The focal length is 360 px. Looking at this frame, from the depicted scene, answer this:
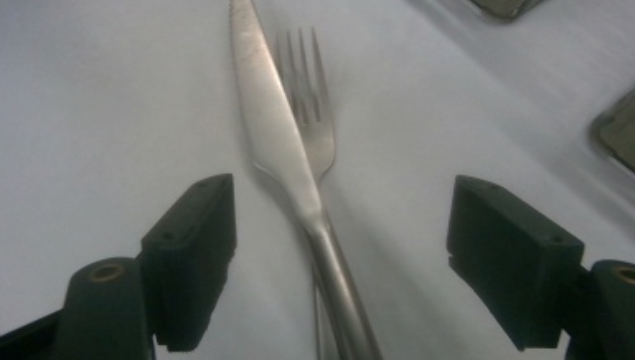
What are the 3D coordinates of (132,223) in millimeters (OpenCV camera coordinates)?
(-79, 19, 150)

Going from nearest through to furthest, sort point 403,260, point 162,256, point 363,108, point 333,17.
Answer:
1. point 162,256
2. point 403,260
3. point 363,108
4. point 333,17

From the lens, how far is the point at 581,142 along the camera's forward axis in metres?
0.153

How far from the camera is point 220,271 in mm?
85

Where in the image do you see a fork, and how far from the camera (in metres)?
(310, 116), 0.164 metres

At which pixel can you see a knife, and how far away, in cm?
(279, 141), 14.1 cm

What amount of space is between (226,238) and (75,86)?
0.478ft

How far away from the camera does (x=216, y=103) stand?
0.170m

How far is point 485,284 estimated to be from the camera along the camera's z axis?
0.082 meters

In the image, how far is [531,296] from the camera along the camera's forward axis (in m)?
0.067

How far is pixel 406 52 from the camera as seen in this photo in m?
0.174

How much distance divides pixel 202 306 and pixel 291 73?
0.419 ft

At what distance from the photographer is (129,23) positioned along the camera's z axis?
7.52 inches

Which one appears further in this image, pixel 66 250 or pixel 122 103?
pixel 122 103

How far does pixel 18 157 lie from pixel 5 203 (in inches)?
0.90

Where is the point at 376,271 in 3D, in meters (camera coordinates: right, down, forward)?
(0.023, 0.035, 0.139)

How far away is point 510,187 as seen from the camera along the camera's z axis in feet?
0.485

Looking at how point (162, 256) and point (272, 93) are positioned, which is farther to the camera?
point (272, 93)

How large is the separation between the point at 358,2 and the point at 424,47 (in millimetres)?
44
